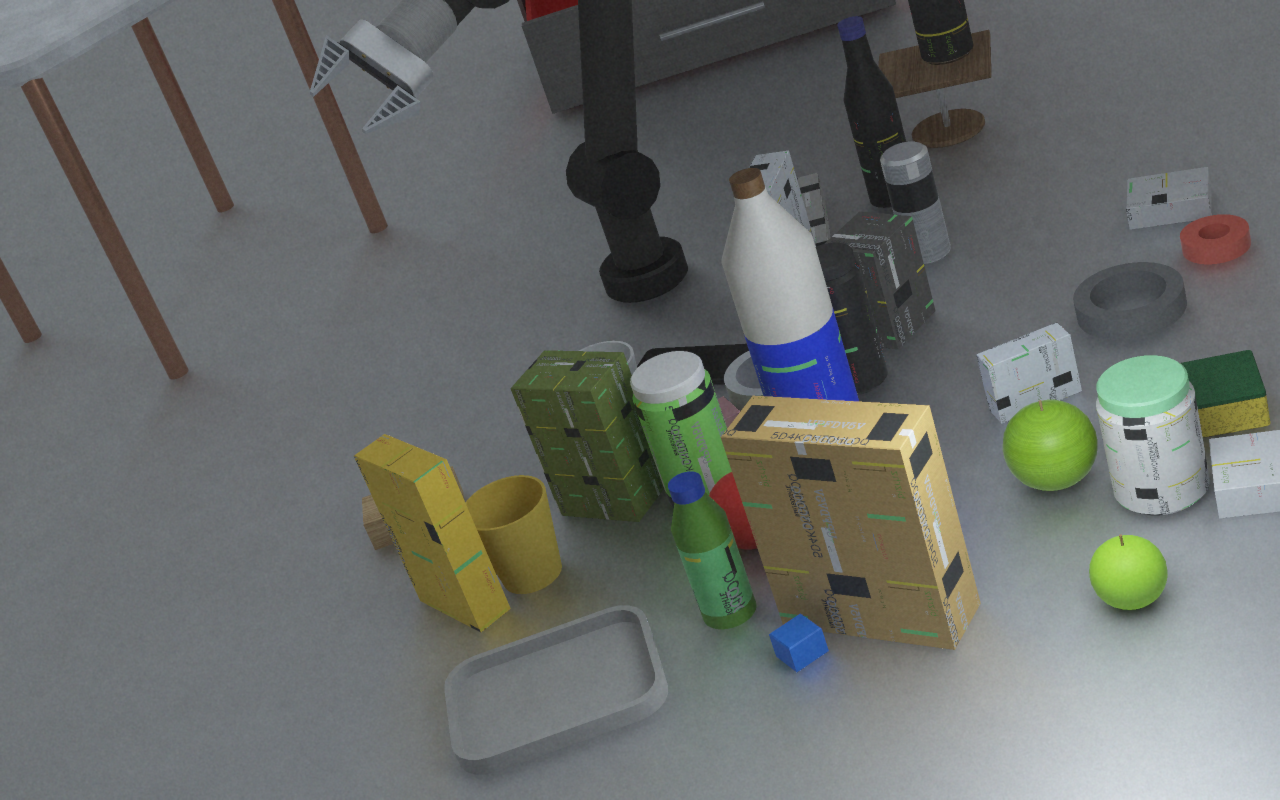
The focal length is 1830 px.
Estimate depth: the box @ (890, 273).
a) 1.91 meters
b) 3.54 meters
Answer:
a) 1.91 meters
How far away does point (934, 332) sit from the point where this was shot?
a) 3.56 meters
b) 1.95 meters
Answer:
b) 1.95 meters
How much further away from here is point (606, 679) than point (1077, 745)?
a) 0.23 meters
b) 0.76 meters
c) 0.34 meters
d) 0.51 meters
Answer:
a) 0.23 meters
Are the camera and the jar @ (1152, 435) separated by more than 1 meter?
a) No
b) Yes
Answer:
b) Yes
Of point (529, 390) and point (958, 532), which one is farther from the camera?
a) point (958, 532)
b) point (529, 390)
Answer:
b) point (529, 390)
